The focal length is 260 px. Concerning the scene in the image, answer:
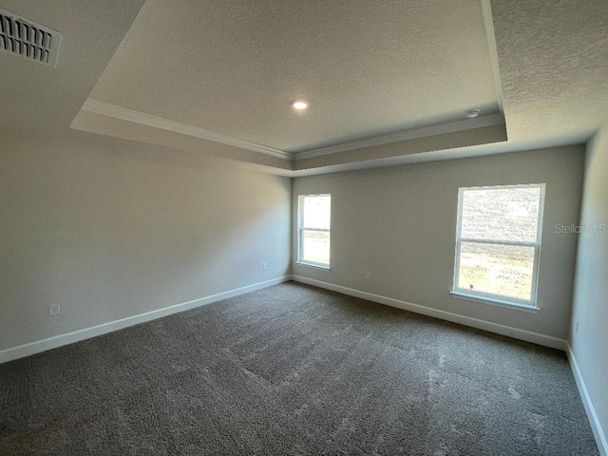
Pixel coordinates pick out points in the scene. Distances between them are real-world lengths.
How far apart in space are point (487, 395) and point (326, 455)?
1.49 meters

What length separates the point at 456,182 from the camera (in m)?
3.46

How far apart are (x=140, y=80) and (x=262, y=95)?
965 millimetres

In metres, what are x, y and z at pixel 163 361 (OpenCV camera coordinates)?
(-1.40, 1.34, 2.55)

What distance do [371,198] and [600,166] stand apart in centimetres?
257

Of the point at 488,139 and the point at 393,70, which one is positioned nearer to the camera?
the point at 393,70

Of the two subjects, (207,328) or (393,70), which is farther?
(207,328)

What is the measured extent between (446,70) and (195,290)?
4.05 m

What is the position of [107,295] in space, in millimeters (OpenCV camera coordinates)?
(-2411, 835, 3135)

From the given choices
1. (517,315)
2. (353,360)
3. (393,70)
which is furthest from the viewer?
(517,315)

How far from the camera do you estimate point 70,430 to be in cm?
174

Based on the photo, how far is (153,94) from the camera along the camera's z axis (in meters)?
2.27

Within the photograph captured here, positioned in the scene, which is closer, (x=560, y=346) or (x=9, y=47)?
(x=9, y=47)

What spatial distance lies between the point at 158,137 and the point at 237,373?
8.79 ft

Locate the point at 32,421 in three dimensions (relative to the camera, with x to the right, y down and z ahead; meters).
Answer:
(-1.92, 1.37, 1.81)

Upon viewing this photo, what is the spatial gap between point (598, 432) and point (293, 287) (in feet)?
13.2

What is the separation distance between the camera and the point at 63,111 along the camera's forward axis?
81.1 inches

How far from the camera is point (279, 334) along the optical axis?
3113 mm

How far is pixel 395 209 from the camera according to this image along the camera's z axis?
4031 mm

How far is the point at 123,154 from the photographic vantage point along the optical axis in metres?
3.17

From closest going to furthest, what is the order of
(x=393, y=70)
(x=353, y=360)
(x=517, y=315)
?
(x=393, y=70) < (x=353, y=360) < (x=517, y=315)

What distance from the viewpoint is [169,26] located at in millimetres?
1440

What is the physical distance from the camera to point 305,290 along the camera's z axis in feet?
16.1
